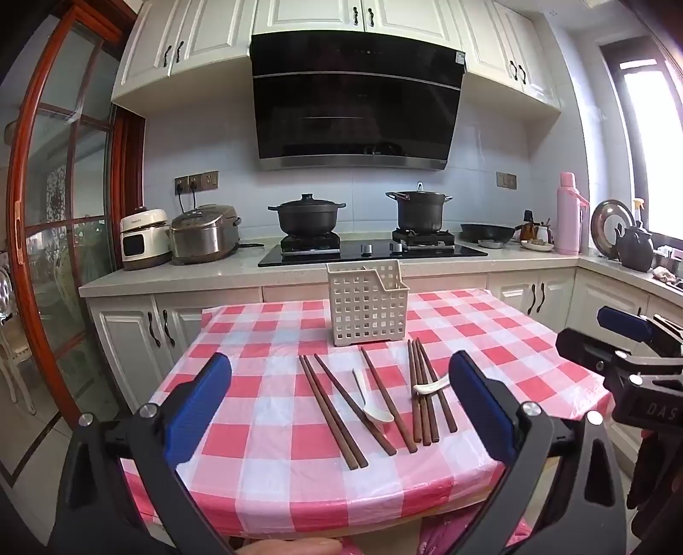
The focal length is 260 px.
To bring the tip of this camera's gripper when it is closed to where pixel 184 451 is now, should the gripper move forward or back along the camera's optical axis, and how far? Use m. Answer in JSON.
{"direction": "back", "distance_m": 0.070}

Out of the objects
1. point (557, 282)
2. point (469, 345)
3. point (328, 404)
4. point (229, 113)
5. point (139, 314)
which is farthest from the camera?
point (229, 113)

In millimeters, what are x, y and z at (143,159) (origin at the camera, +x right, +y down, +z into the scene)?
(-1113, -687, 1063)

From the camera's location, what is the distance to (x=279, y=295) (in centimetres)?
74.7

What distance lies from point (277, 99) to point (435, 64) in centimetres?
69.6

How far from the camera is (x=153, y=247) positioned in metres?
0.888

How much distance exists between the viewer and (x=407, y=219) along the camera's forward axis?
1003 millimetres

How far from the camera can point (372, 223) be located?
1.318 m

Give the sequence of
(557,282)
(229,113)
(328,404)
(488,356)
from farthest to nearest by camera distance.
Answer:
(229,113) → (557,282) → (488,356) → (328,404)

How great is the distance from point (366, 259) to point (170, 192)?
1117 millimetres

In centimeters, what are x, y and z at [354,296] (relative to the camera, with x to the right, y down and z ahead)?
(2.6, 2.8, 47.1)

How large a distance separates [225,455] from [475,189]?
5.256ft

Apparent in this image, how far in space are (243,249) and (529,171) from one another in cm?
182.2

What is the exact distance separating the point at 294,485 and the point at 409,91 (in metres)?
1.282

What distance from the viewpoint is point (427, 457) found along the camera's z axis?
0.769ft

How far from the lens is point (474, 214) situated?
53.61 inches

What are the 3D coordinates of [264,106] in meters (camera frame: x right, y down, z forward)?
(-0.317, -0.723, 0.888)

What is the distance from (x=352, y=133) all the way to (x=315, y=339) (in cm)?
92.4

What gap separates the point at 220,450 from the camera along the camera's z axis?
0.805 feet

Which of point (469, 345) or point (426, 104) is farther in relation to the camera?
point (426, 104)

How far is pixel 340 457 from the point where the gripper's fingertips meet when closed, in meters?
0.201

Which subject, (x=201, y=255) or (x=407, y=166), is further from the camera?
(x=407, y=166)

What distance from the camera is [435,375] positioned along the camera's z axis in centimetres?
38.3

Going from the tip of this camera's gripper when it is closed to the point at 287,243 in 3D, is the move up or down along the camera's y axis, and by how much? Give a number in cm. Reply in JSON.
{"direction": "up", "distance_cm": 16.8}

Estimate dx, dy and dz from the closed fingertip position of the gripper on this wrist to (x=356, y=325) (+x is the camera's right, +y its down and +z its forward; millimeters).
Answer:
(30, 50, 361)

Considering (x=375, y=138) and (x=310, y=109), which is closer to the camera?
(x=310, y=109)

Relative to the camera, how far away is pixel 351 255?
874 millimetres
